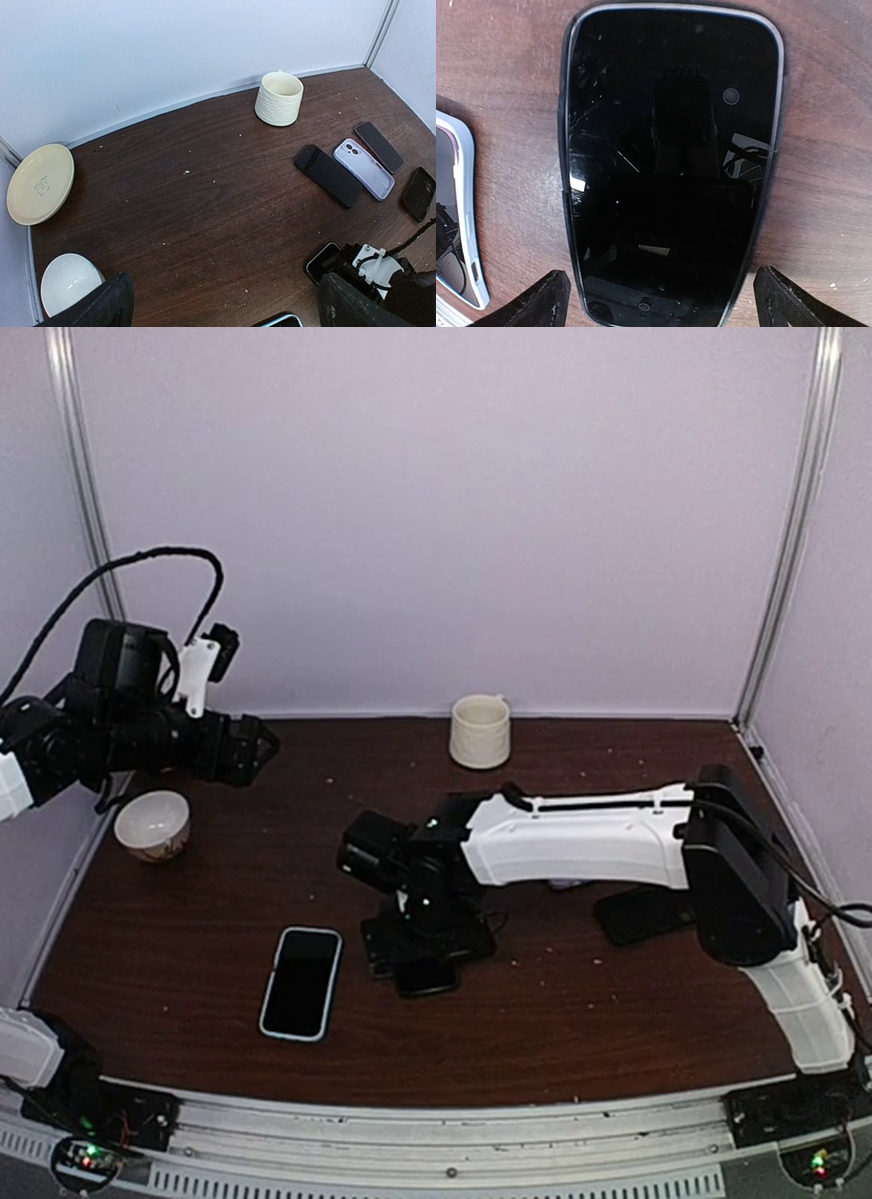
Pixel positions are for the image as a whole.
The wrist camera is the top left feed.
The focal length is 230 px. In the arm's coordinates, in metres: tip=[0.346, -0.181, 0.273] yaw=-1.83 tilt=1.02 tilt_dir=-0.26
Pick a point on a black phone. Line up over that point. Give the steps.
Black phone: pixel (328, 175)
Spot straight below the gripper: (225, 302)
Error right in the picture ~ 0.203 m
Error up in the picture ~ 0.225 m
Picture right, in the arm's axes = (cos(yaw), sin(yaw)) = (cos(-1.83), sin(-1.83)) = (-0.256, -0.967)
Picture up, in the arm's axes = (-sin(yaw), cos(yaw)) = (0.967, -0.256)
Move = error right * picture right + error up * picture up = 0.203 * (-0.256, -0.967) + 0.225 * (0.967, -0.256) = (0.166, -0.254) m
Goal = tip + move = (0.346, -0.181) + (0.166, -0.254) = (0.512, -0.435) m
Distance to move = sqrt(0.166**2 + (-0.254)**2) = 0.303 m
Lined up before moving (within 0.02 m)? 0.303 >= 0.02, so no
